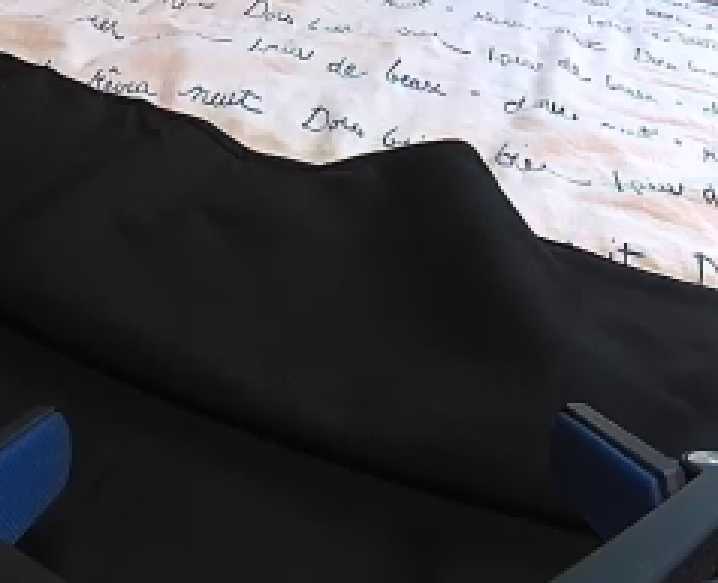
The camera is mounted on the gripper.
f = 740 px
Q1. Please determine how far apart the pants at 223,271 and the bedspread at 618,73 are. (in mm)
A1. 342 mm.

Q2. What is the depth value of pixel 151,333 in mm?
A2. 235 mm.

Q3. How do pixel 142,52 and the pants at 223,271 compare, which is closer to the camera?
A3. The pants at 223,271.

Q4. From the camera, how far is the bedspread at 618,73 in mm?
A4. 473 mm.

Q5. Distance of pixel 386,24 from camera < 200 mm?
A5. No.

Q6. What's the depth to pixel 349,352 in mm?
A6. 234 mm.

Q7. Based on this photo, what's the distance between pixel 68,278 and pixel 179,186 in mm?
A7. 69 mm.

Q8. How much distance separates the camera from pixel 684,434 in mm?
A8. 232 mm.

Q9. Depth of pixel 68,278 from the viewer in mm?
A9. 247 mm.

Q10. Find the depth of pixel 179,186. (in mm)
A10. 297 mm.

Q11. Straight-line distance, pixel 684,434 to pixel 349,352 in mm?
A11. 118 mm.

